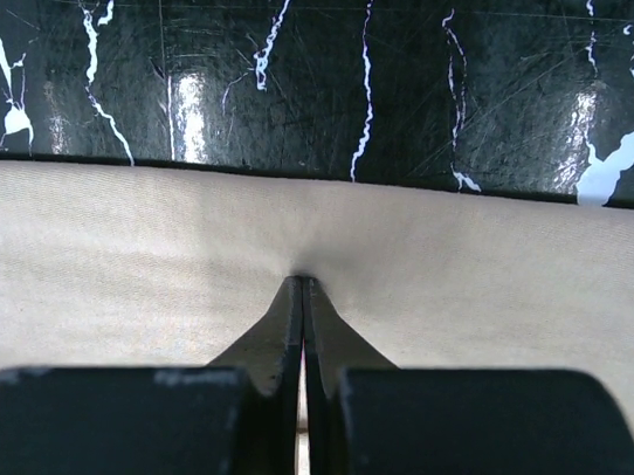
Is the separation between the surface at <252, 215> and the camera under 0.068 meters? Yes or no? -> no
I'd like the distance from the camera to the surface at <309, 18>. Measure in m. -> 0.118
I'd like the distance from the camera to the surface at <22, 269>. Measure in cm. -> 15.7
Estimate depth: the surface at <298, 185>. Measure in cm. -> 13.7
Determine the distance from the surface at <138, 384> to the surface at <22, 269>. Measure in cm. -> 15.2
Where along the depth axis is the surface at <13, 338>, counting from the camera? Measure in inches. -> 6.7
